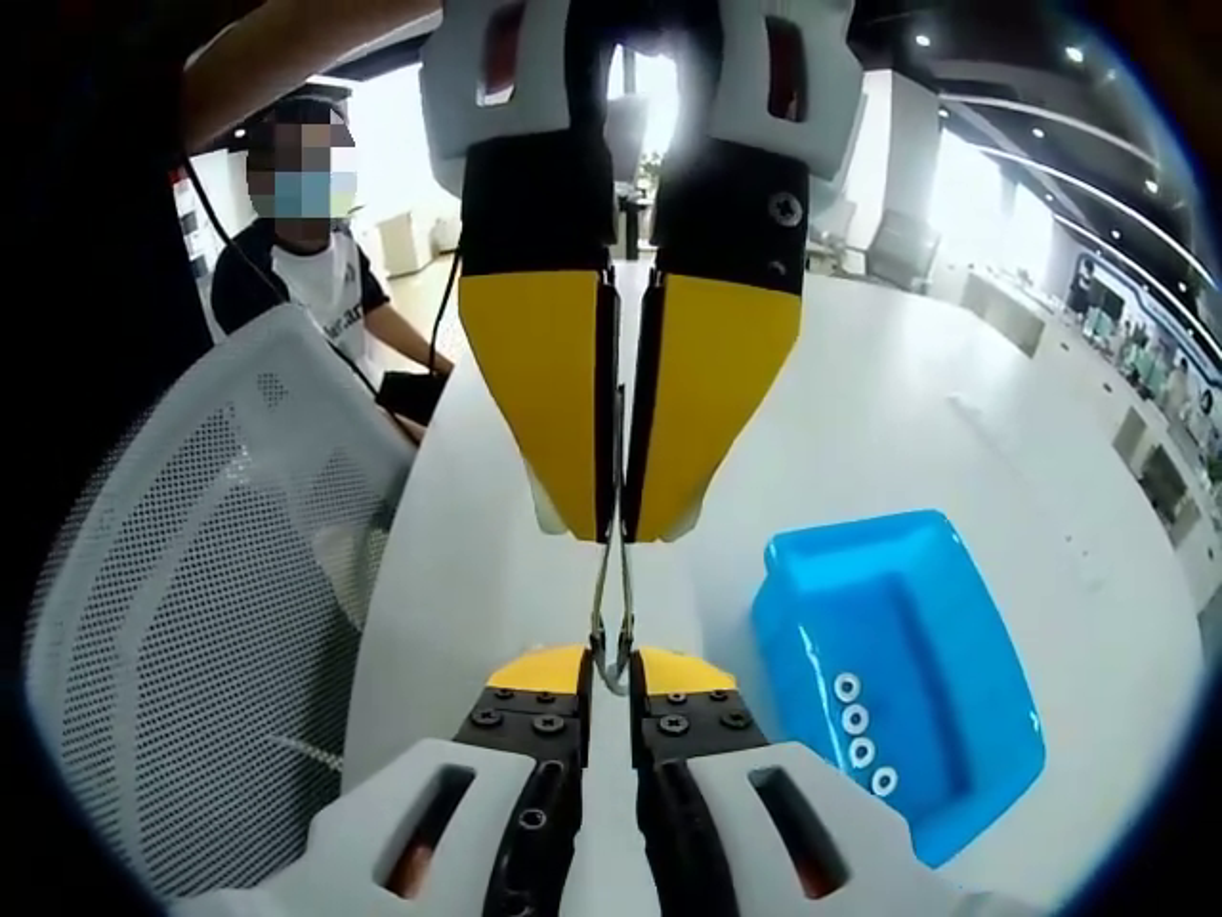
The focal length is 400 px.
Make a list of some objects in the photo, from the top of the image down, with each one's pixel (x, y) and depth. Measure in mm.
- gray office chair: [902, 253], 1708 mm
- white ring: [846, 684], 155 mm
- white ring: [856, 717], 141 mm
- white ring: [862, 751], 127 mm

